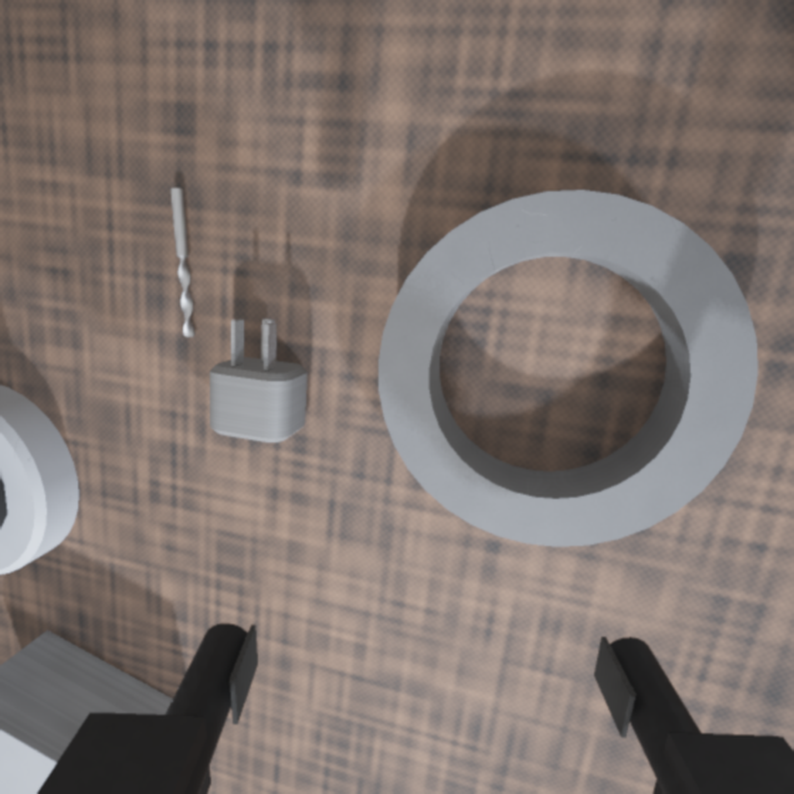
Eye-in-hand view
The distance separating the charger from the fingertips is 98 millimeters.
Measured against the claw, the drill bit lies left.
Lining the jaws up with the roll of tape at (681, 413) requires a translation of 76 millimeters right and 50 millimeters up.
